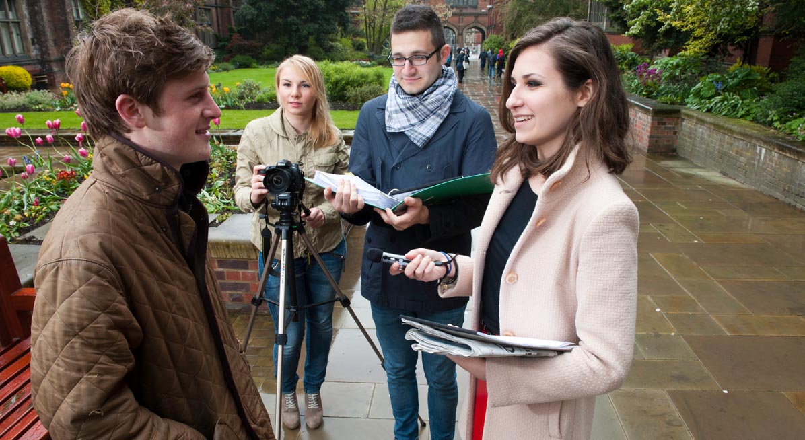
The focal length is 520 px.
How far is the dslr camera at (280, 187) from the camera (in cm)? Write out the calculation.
Edges: (282, 160), (282, 211)
True span ≈ 22.1 cm
Span in the image = 211 − 160 = 51 px
Distance from the camera = focal length × true span / span in the image = 520 × 22.1 / 51 = 225.3 cm
